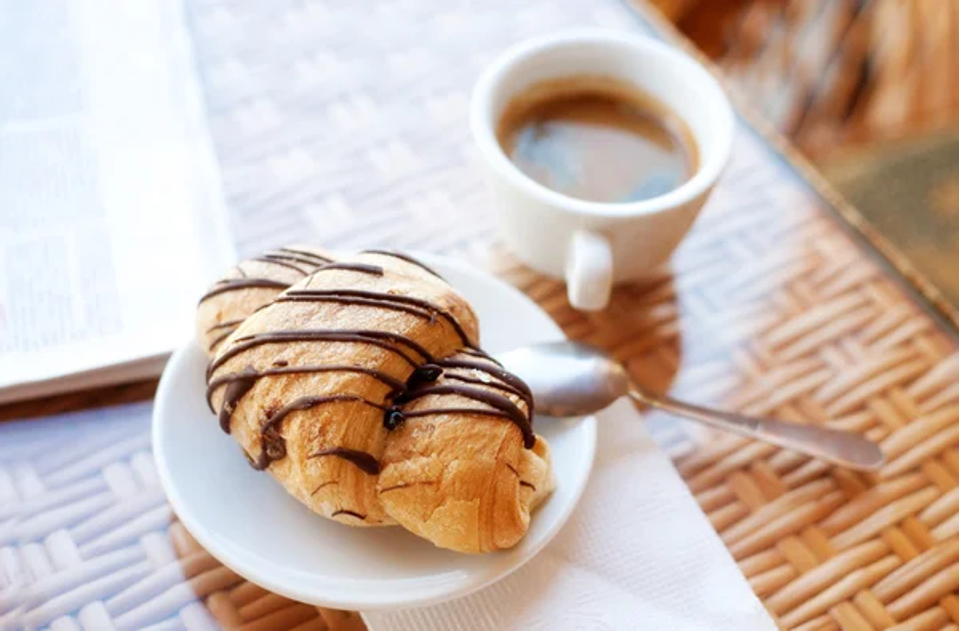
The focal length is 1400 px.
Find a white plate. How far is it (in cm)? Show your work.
Position in the image: (330, 545)
Endpoints: (179, 513), (595, 449)
Span in the image = sqrt((595 - 179)^2 + (513 - 449)^2) = 421 px
Physical span ≈ 12.7 cm
Depth = focal length * physical span / span in the image = 1400 * 12.7 / 421 = 42.2 cm
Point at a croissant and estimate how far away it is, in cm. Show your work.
Position in the image: (376, 398)
Endpoints: (213, 286), (533, 507)
Span in the image = sqrt((533 - 213)^2 + (507 - 286)^2) = 389 px
Physical span ≈ 11.3 cm
Depth = focal length * physical span / span in the image = 1400 * 11.3 / 389 = 40.7 cm
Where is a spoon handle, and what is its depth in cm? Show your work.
Position in the image: (780, 433)
Endpoints: (630, 395), (883, 459)
Span in the image = sqrt((883 - 630)^2 + (459 - 395)^2) = 261 px
Physical span ≈ 8.9 cm
Depth = focal length * physical span / span in the image = 1400 * 8.9 / 261 = 47.7 cm
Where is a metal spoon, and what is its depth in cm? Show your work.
Position in the image: (609, 380)
Endpoints: (497, 358), (884, 457)
Span in the image = sqrt((884 - 497)^2 + (457 - 358)^2) = 399 px
Physical span ≈ 13.4 cm
Depth = focal length * physical span / span in the image = 1400 * 13.4 / 399 = 47.0 cm
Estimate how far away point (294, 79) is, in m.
0.59
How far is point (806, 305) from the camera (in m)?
0.53
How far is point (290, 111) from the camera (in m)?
0.58
